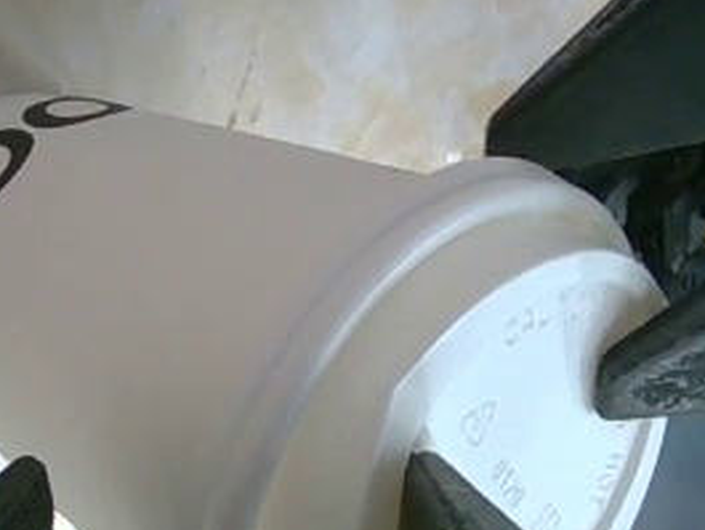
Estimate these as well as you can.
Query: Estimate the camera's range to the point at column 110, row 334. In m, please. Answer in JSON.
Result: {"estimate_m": 0.155}
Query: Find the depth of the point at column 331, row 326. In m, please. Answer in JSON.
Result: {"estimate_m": 0.133}
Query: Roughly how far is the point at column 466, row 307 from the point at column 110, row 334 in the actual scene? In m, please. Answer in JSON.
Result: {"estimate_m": 0.049}
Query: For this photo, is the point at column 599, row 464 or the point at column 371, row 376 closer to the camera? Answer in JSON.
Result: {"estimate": "point at column 371, row 376"}
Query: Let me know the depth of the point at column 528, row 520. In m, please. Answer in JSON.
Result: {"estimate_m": 0.170}
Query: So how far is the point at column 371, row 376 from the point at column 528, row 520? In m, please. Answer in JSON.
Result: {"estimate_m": 0.050}
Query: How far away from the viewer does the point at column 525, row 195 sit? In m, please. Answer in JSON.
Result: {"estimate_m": 0.148}
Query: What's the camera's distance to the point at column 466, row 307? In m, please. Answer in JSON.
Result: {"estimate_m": 0.138}
